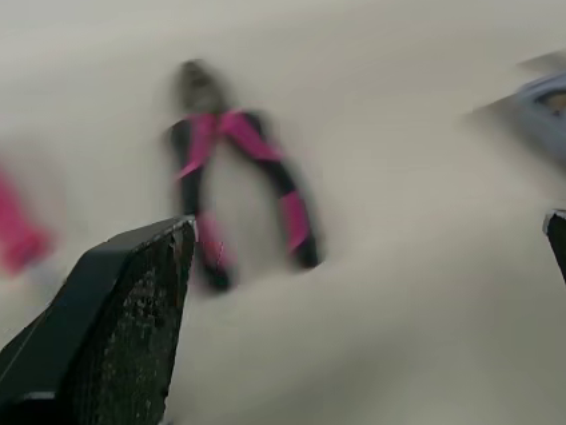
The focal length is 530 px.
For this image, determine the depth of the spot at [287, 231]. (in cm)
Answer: about 20.7 cm
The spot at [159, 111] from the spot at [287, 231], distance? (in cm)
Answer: about 10.1 cm
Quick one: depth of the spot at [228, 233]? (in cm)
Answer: about 20.9 cm
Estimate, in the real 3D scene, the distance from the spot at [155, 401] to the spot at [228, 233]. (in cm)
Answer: about 12.9 cm
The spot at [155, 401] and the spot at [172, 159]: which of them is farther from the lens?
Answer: the spot at [172, 159]
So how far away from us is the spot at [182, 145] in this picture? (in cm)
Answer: about 23.1 cm
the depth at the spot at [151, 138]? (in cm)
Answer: about 24.7 cm
